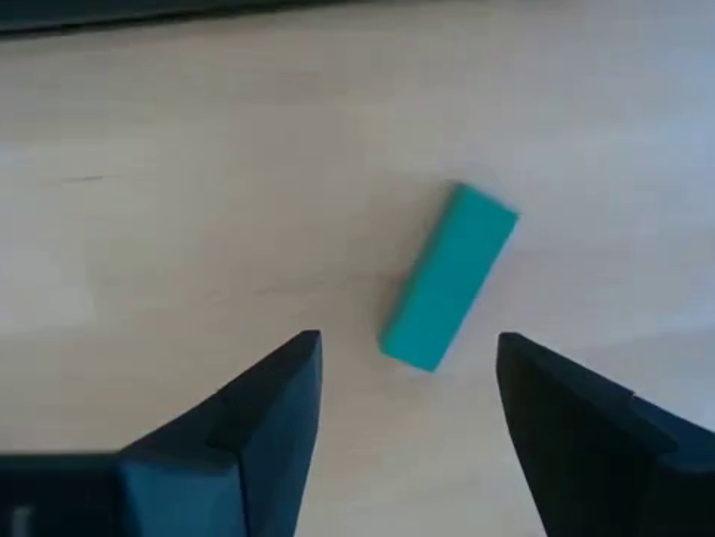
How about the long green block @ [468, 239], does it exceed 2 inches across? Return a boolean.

False

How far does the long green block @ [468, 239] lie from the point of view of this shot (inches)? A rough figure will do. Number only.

7

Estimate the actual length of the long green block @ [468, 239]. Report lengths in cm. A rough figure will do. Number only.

7

